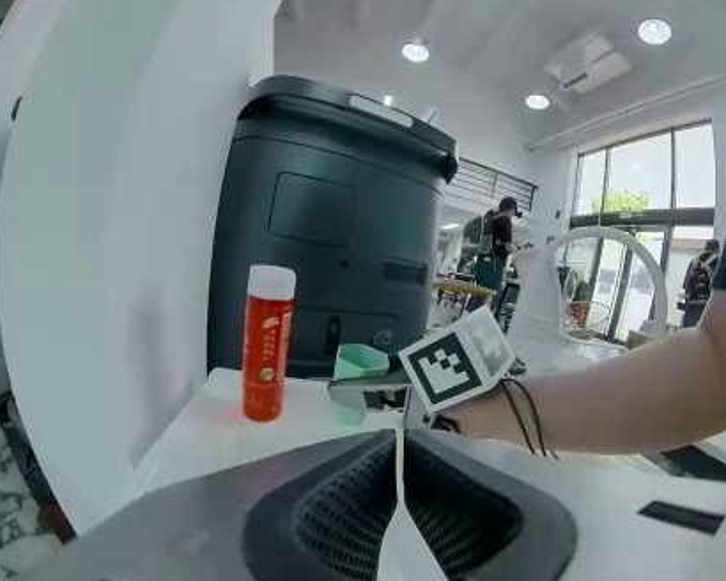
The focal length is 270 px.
Tell me which of the point at (x=583, y=445) and the black bin seen at (x=326, y=247) sits nearer to the lens.
Answer:
The point at (x=583, y=445) is nearer.
Tell me which of the point at (x=342, y=381) and the point at (x=280, y=178) sits nearer to the lens.
Answer:
The point at (x=342, y=381) is nearer.
Tell me which of the point at (x=300, y=156) and the point at (x=204, y=438) sits nearer to the lens.
Answer:
The point at (x=204, y=438) is nearer.
Tell me which of the point at (x=381, y=232) and the white cap seen at (x=273, y=284) sits nearer to the lens.
Answer:
The white cap seen at (x=273, y=284) is nearer.
What depth does the camera see the point at (x=532, y=227) at? Round it.
Answer:
Maybe 601 centimeters.
Quick check: how far is the white cap seen at (x=273, y=284) from the black bin seen at (x=326, y=247)? Round it.
Answer:
~22 centimeters
